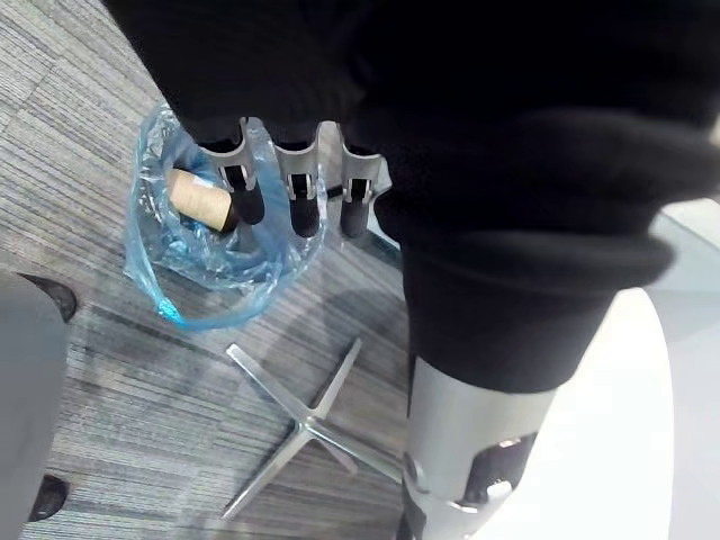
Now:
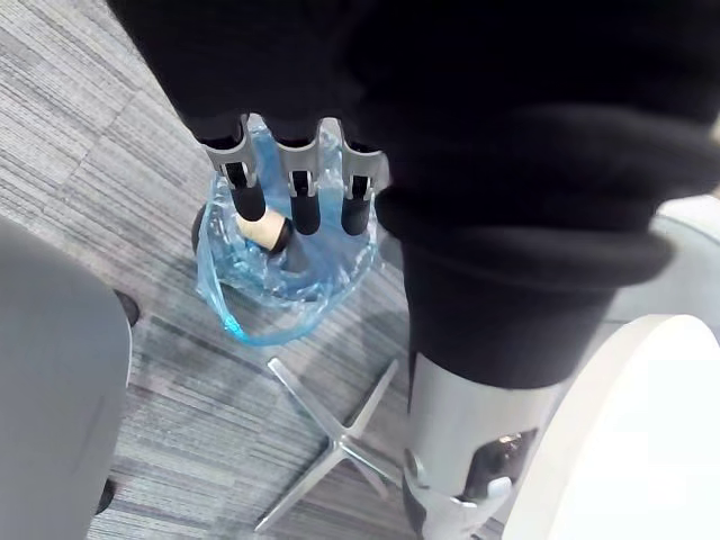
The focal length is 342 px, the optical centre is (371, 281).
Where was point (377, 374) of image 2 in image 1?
[341, 353]
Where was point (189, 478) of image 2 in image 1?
[148, 472]
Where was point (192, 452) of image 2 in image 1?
[150, 445]
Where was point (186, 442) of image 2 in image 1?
[143, 436]
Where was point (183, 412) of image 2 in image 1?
[137, 405]
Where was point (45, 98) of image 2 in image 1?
out of view
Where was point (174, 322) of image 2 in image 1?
[119, 311]
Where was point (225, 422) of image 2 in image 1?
[184, 413]
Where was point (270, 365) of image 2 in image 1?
[229, 351]
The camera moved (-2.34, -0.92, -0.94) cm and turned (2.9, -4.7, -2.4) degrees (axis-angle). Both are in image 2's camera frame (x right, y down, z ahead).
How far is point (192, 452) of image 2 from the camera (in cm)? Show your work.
Same point in image 1: (150, 445)
Lens distortion: small
With the camera's turn undone = (150, 445) rotated by (-2.9, 4.7, 2.4) degrees = (176, 449)
Parallax in x = 176 - 192 = -16 px
Pixels from centre = 176 - 371 = -195 px
Depth = (focal length * move right - pixels from centre * move ahead) / parallax = (342 * (-2.34) - (-195) * (-0.94)) / (-16) = (-800.28 - 183.3) / (-16) = -983.58 / (-16) = 61.5 cm
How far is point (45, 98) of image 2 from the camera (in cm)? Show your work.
Same point in image 1: out of view, so can't triangulate
Depth by eye: about 47.9 cm
